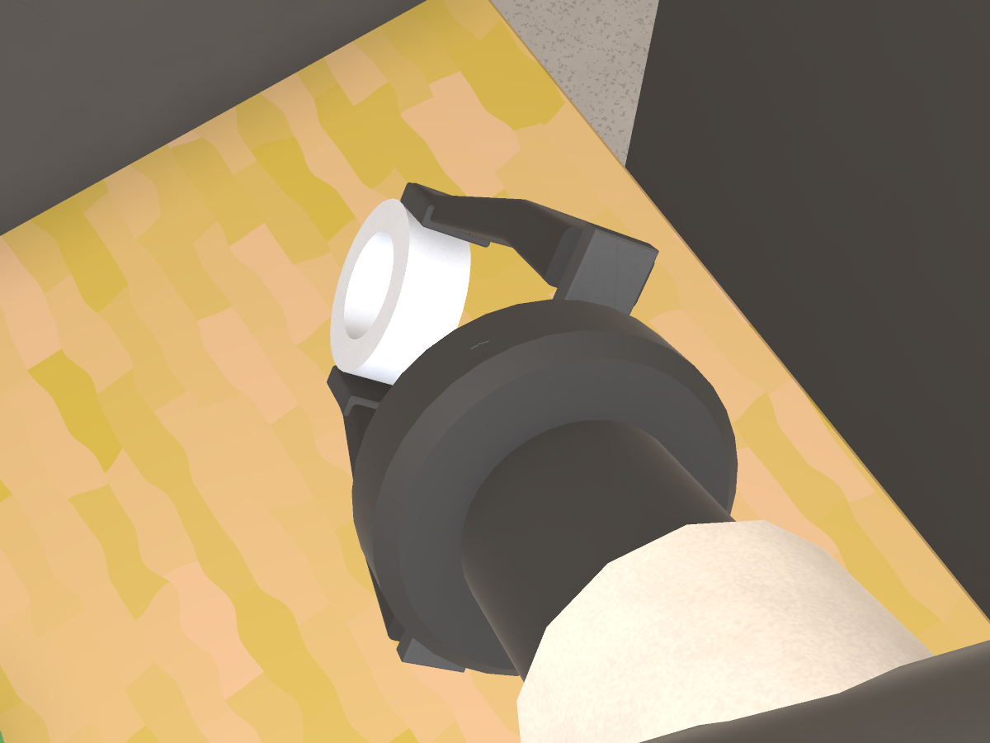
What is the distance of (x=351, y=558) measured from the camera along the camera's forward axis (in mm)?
615

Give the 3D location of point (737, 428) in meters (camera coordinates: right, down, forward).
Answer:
(0.113, 0.026, 0.640)

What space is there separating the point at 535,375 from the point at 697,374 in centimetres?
3.8

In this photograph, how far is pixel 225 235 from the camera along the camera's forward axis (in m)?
0.67

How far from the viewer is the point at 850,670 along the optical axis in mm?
187

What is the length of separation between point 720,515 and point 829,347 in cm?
77.4

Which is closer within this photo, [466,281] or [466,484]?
[466,484]

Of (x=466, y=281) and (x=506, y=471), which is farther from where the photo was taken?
(x=466, y=281)

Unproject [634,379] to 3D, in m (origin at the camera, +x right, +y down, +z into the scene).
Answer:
(0.028, 0.002, 0.273)

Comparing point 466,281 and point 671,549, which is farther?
point 466,281

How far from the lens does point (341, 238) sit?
67.2 cm

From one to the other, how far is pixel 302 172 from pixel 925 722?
0.56 metres

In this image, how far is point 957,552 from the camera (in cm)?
99.2

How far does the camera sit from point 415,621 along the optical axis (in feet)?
0.92

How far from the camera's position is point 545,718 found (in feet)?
0.70

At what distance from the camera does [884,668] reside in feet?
0.62

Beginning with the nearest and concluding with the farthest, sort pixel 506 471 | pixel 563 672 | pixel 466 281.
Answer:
pixel 563 672, pixel 506 471, pixel 466 281

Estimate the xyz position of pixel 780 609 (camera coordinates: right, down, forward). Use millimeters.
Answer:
(41, 34, 200)

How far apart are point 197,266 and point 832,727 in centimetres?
54.0

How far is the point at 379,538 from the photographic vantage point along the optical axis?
0.27m

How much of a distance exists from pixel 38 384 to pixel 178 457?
7.7cm

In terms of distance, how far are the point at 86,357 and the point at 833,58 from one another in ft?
1.45

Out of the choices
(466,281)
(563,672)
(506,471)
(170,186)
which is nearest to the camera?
(563,672)
